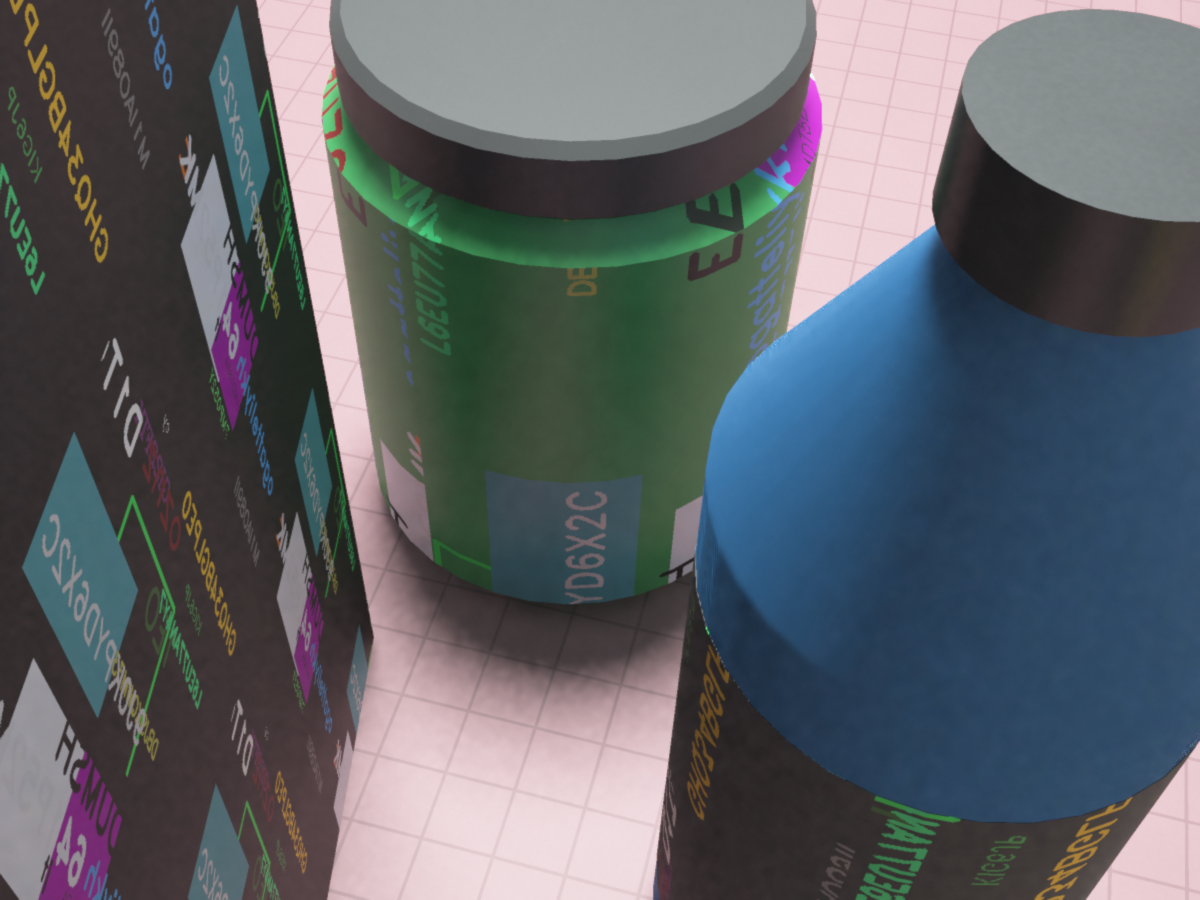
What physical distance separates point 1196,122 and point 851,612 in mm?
56

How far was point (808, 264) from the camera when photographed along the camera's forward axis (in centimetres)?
36.5

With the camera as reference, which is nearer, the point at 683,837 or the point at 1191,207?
the point at 1191,207

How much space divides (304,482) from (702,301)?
2.77 inches

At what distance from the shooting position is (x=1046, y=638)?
137 millimetres

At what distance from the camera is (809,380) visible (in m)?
0.150

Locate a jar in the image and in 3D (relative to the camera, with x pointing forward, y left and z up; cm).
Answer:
(564, 264), at (21.8, 0.5, 2.9)

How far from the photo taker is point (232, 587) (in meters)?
0.179

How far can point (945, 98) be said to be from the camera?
41.3 centimetres

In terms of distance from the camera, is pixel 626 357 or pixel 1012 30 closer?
pixel 1012 30

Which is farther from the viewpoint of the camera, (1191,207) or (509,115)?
(509,115)

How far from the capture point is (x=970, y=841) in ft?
0.518

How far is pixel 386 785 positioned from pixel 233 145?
141 millimetres

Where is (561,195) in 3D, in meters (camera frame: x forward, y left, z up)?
(0.211, 0.006, 0.038)

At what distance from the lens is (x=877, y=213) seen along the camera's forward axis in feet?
1.244

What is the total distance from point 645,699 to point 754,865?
0.096 m

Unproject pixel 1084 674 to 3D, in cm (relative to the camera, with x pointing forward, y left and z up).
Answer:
(13.8, -4.8, -2.2)

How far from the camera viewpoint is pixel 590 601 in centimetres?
28.9
